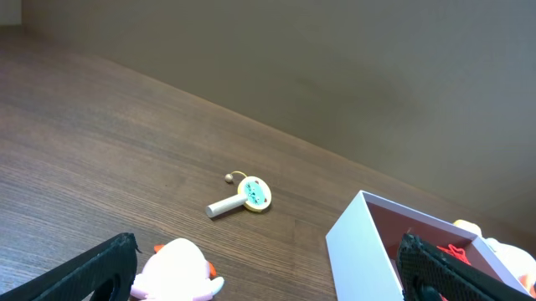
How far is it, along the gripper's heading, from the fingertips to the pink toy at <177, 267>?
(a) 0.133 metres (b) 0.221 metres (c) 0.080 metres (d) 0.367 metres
(c) 0.080 metres
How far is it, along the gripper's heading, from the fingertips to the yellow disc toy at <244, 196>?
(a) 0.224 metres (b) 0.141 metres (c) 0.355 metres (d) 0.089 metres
(a) 0.224 metres
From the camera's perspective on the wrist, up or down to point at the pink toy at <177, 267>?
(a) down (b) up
(a) down
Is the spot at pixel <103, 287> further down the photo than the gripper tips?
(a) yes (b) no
(a) yes
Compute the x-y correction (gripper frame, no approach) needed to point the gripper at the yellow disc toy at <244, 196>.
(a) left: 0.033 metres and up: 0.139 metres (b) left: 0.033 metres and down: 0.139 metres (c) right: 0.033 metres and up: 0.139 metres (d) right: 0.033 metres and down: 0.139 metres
(b) left: 0.033 metres and down: 0.139 metres
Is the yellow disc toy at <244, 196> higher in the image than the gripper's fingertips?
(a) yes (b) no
(a) yes
